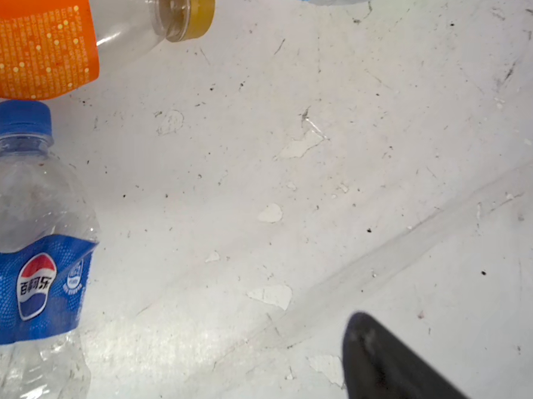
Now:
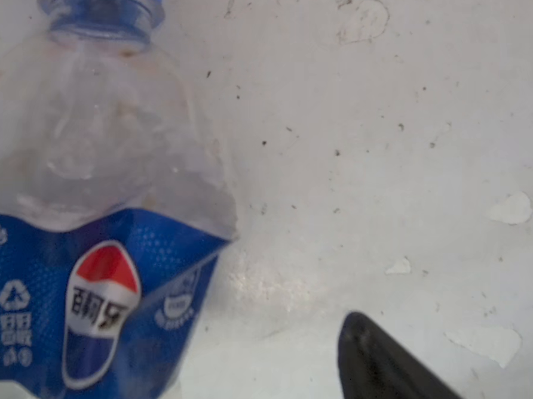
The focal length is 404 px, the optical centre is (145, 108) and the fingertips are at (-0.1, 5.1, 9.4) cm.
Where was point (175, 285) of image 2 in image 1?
[71, 270]
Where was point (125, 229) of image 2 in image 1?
[46, 245]
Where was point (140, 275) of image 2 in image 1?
[56, 263]
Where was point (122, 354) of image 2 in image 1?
[50, 303]
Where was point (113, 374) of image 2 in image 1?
[46, 311]
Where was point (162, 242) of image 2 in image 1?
[63, 248]
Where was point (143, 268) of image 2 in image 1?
[55, 262]
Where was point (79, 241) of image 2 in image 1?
[22, 256]
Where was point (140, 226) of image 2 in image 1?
[54, 242]
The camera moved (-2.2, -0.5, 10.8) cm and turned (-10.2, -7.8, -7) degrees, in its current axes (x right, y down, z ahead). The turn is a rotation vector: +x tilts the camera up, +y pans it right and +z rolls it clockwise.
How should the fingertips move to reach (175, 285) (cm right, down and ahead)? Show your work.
In image 1: (71, 270)
Lens distortion: small, but non-square pixels can throw off triangulation
Depth: about 8.9 cm
Right of the camera: about 0.7 cm
Down from the camera: about 3.7 cm
Offset = (right, down, depth) - fingertips = (0.7, 3.7, 8.9) - (-0.1, 5.1, 9.4) = (0.8, -1.4, -0.5) cm
If I closed now, would that point be between the fingertips? maybe
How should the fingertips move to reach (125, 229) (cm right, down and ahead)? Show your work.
In image 1: (46, 245)
Lens distortion: small, but non-square pixels can throw off triangulation
Depth: about 8.6 cm
Right of the camera: about -0.4 cm
Down from the camera: about 2.4 cm
Offset = (right, down, depth) - fingertips = (-0.4, 2.4, 8.6) - (-0.1, 5.1, 9.4) = (-0.3, -2.7, -0.8) cm
If I closed now, would that point be between the fingertips? no
